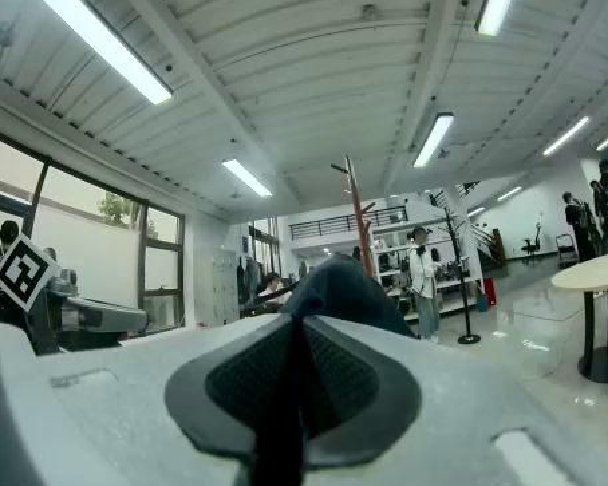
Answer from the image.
I'd like to know which is nearer the camera: point (217, 142) or point (245, 283). Point (217, 142)
Is the separation between point (162, 169) and the camera under 15 feet? Return a boolean. True
the depth at point (222, 370)? 0.2 feet
Distance of point (196, 214) from the lens? 12.4 feet
Find the distance between point (403, 297) and the camera. 11.1 feet
